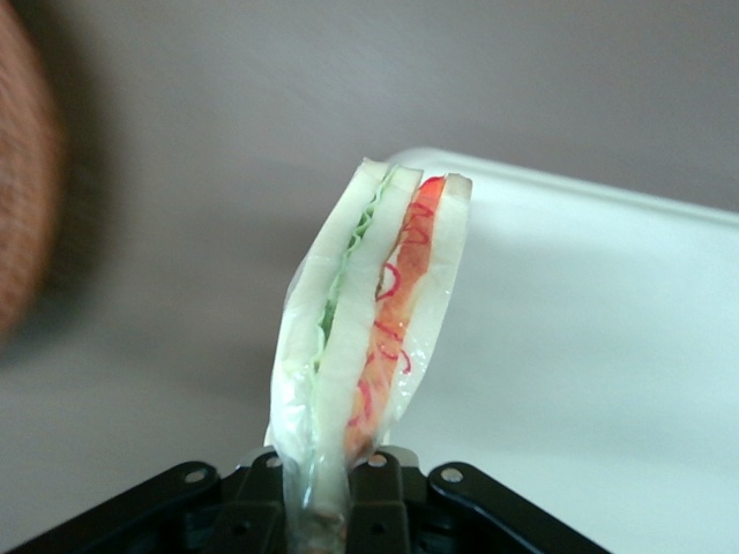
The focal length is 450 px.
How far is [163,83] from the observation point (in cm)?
24.1

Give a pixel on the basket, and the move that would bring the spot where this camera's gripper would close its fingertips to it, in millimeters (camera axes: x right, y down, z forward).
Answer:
(21, 174), offset (-146, -101, 37)

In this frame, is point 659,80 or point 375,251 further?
point 659,80

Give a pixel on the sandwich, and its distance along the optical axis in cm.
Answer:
(374, 313), 13.5 cm

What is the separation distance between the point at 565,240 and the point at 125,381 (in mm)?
289

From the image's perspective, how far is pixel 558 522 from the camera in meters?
0.093

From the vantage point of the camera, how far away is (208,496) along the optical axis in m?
0.106

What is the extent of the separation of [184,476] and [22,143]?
178 mm

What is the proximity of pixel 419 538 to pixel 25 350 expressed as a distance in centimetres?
29.9

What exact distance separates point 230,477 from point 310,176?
0.174 meters

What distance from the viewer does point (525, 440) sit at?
0.944 ft

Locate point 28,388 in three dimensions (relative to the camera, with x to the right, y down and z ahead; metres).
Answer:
(-0.230, 0.071, 0.298)

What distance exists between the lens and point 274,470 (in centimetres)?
11.3

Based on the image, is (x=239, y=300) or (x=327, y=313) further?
(x=239, y=300)

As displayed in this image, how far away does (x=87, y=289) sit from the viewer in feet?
0.903

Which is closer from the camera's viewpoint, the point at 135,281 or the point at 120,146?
the point at 120,146

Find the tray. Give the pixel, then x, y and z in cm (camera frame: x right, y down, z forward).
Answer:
(601,335), at (13.6, 3.1, 26.6)

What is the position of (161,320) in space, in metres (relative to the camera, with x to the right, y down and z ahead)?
(-0.132, 0.023, 0.279)

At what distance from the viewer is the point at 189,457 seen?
0.307 metres

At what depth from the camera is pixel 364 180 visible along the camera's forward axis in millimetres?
169
